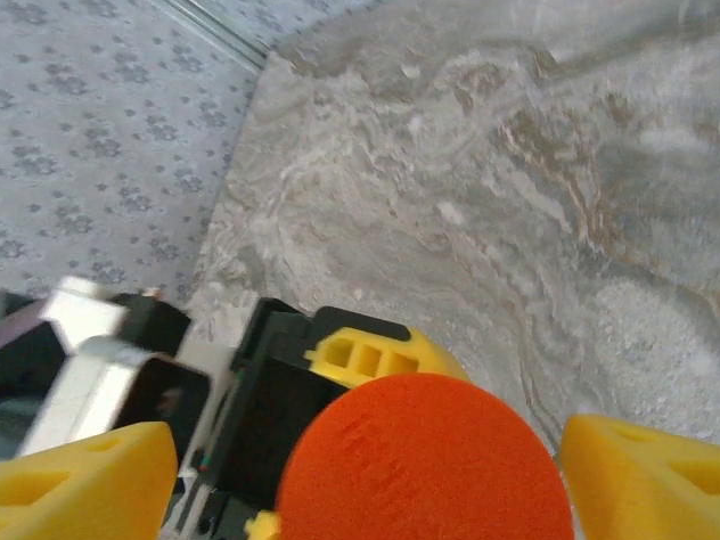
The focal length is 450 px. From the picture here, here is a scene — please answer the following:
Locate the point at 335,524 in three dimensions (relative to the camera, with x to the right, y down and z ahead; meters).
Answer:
(-0.004, 0.042, 0.073)

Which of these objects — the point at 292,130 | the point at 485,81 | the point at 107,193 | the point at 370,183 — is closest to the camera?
the point at 485,81

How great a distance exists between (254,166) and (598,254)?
483 millimetres

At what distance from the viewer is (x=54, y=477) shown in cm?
7.1

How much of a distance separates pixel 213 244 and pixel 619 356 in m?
0.549

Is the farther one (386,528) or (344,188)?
(344,188)

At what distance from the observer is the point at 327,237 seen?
47.4 cm

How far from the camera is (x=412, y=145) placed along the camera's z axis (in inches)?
16.67

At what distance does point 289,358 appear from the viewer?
170 mm

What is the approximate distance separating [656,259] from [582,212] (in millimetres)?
55

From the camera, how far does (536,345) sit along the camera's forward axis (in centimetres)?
29.2

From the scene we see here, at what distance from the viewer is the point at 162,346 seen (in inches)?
5.63

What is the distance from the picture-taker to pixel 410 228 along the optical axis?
0.396 metres

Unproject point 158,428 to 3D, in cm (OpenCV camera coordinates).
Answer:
(-4.0, 3.2, 8.9)

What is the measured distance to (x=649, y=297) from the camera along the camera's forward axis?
9.99 inches

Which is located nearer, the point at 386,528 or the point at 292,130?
the point at 386,528

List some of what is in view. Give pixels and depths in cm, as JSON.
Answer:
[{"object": "round orange cap", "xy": [424, 465], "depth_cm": 7.5}]

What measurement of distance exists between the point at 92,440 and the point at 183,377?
2.26 inches
